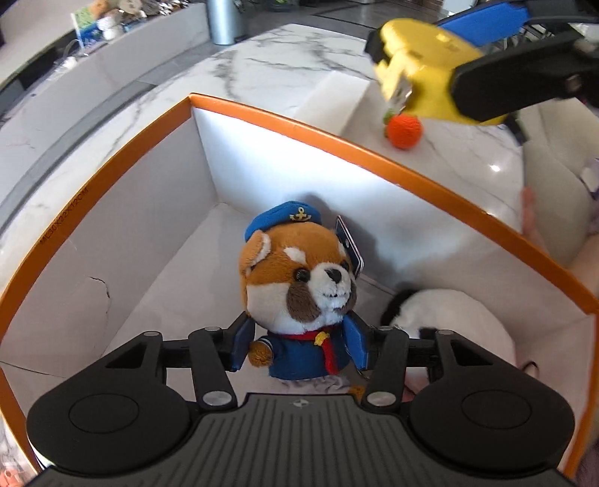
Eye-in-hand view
The surface at (212, 361) is how far from the camera? Roughly is fine.
Roughly 8 centimeters.
Give me the depth of the surface at (165, 28). Roughly is fine.
Roughly 110 centimeters.
Find the sailor dog. Give the pixel, then the depth in centimetres. Not visible? Then just say None.
(299, 284), 12 centimeters
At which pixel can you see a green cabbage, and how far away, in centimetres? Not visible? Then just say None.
None
